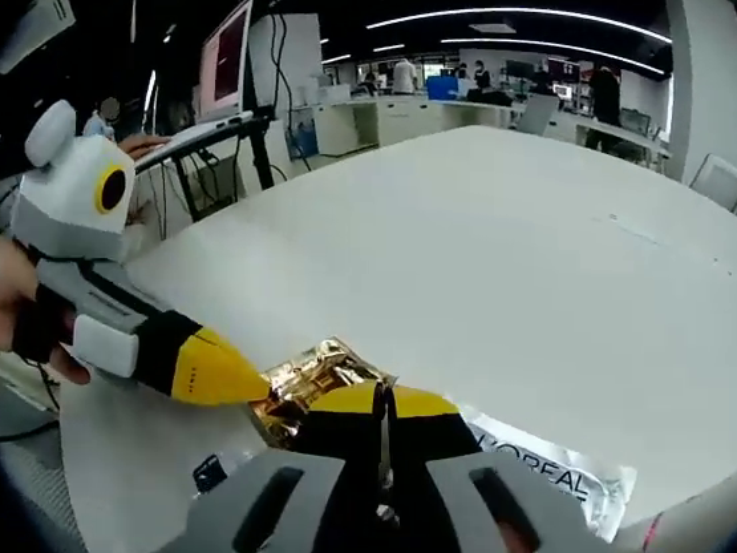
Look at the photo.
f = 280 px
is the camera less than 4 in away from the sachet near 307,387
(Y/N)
N
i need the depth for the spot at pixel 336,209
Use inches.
13.3 in
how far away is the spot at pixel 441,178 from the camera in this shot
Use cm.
39.3 cm
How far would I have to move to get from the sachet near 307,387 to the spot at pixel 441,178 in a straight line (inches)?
14.0 in
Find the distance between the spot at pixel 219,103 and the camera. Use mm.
441 mm
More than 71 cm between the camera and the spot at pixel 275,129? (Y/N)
Y
